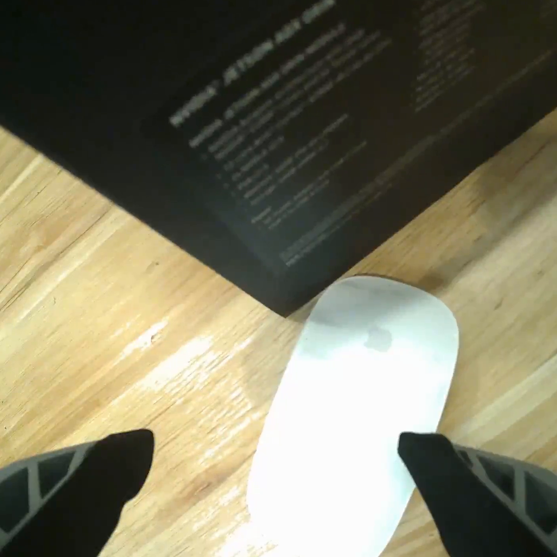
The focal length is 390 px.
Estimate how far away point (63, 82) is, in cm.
4.0
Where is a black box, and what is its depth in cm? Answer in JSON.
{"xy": [273, 105], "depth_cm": 6.2}
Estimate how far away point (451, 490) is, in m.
0.082
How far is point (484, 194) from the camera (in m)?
0.151
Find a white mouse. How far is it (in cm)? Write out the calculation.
Position in the image: (372, 365)
Edges: (300, 555), (405, 284)
Apparent span = √((405 - 300)² + (555 - 284)²) = 291 px
Physical span ≈ 11.2 cm
Distance = focal length × physical span / apparent span = 390 × 11.2 / 291 = 15.0 cm
